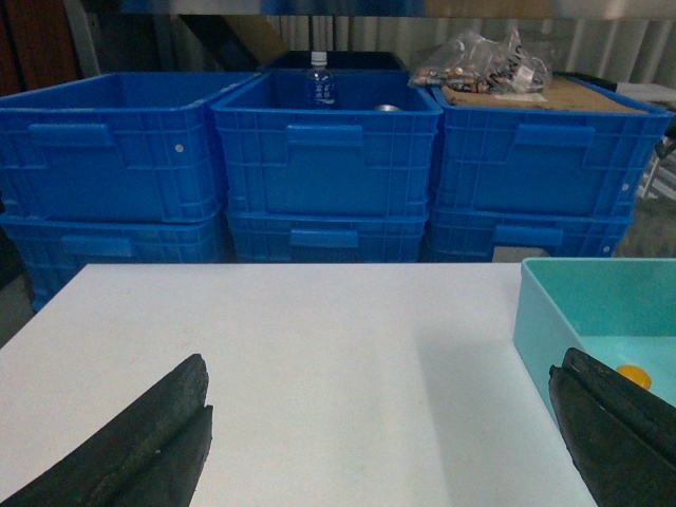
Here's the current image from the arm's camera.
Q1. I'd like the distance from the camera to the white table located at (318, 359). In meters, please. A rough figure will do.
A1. 0.45 m

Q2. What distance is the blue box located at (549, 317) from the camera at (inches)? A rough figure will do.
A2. 15 in

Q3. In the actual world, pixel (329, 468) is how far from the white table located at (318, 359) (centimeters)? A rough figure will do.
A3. 13 cm

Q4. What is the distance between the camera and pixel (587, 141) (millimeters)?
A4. 585 mm

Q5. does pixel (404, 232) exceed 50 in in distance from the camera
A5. no

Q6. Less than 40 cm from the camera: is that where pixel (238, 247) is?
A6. no

